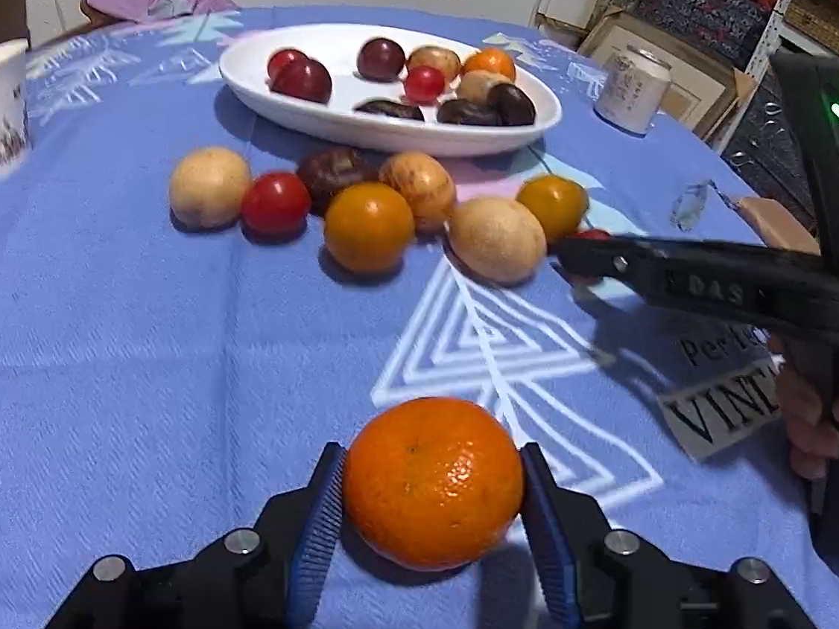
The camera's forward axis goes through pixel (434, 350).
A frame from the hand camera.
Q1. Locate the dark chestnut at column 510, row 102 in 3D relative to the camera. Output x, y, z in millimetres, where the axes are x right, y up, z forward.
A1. (51, 154, 262)

